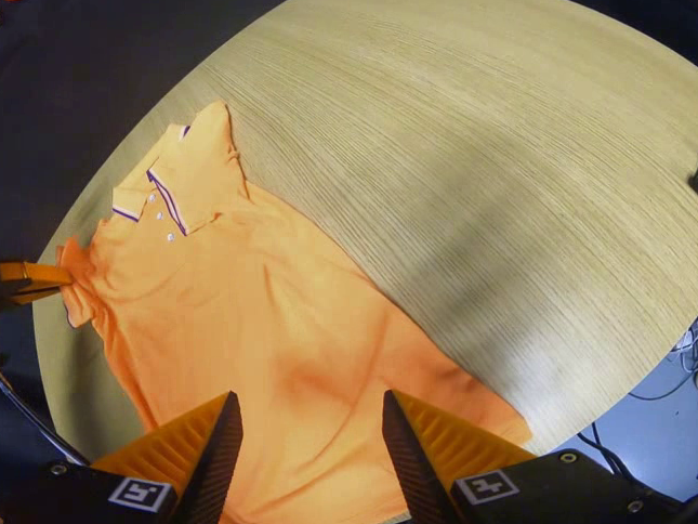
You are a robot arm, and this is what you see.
<question>Is the distance from the camera to the spot at (318, 23) smaller than the distance from the camera to the shirt at (233, 311)? Answer yes or no.</question>
<answer>no</answer>
<question>What's the distance from my viewpoint to the sleeve at (76, 283)? Answer in mm.</question>
<answer>It's 386 mm away.</answer>
<question>Let me know the depth of the spot at (344, 195). Answer in mm.</question>
<answer>Estimated at 284 mm.</answer>
<question>How far away does the spot at (393, 437) sit from the point where this was shot? Answer in mm.</question>
<answer>Its depth is about 125 mm.</answer>
<question>how far is the shirt at (233, 311) from the sleeve at (76, 283) in real life
Answer in mm.</question>
<answer>That's roughly 305 mm.</answer>
